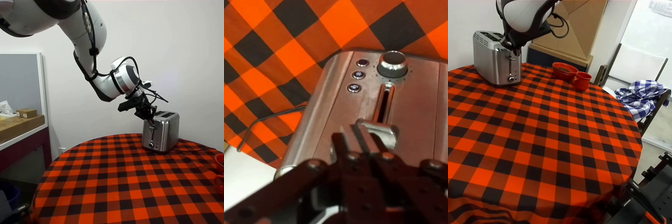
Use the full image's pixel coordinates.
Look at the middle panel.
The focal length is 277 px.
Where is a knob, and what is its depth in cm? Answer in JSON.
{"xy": [392, 65], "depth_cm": 25.4}
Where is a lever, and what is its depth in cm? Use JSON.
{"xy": [387, 134], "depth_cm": 20.3}
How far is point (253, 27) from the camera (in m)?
0.349
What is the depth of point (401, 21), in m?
0.278
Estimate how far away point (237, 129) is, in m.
0.509
